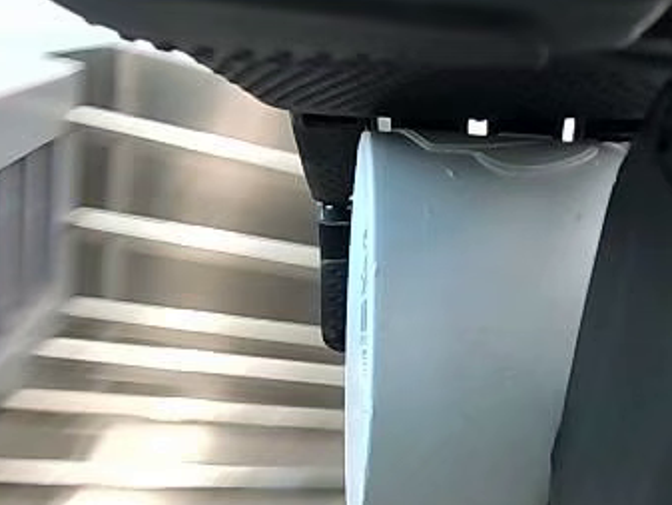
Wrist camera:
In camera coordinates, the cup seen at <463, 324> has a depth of 6.8 centimeters.
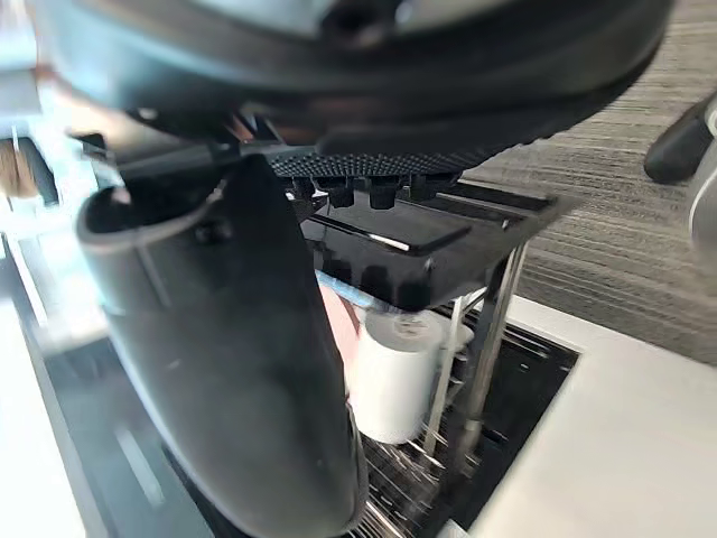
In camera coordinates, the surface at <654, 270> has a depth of 52.5 centimeters.
